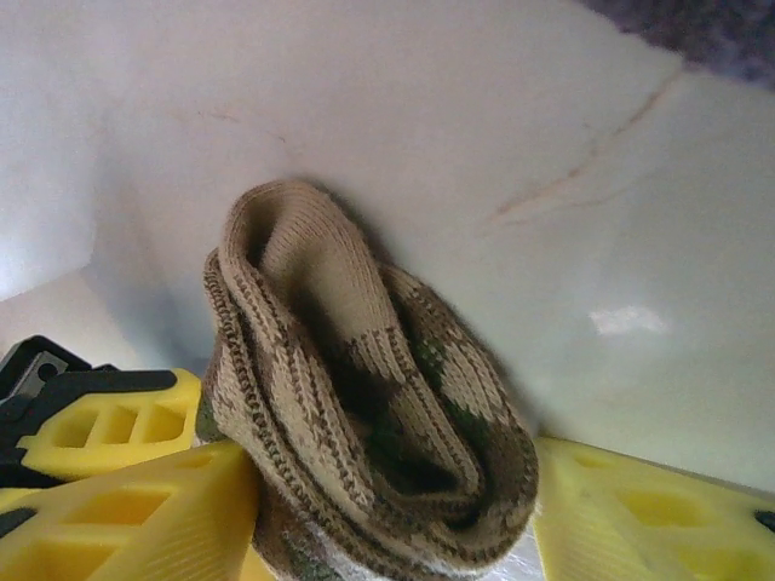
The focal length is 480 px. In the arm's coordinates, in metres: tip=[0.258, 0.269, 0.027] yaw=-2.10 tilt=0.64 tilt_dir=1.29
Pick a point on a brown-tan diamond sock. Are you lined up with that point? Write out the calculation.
Brown-tan diamond sock: pixel (375, 418)
Spot straight below the gripper: (392, 460)
Gap right in the image ≈ -0.002 m
Gap up in the image ≈ 0.014 m
Image right, in the arm's axes = (cos(yaw), sin(yaw)) = (cos(-2.10), sin(-2.10)) = (-0.505, -0.863)
Image up, in the arm's axes = (-sin(yaw), cos(yaw)) = (0.863, -0.505)
Move = gap right × image right + gap up × image up = -0.002 × (-0.505, -0.863) + 0.014 × (0.863, -0.505) = (0.013, -0.005) m
Target = tip + move = (0.258, 0.269) + (0.013, -0.005) = (0.271, 0.264) m
Distance to move = √(0.013² + (-0.005)²) = 0.014 m
Lined up (within 0.02 m)? 0.014 < 0.02, so yes
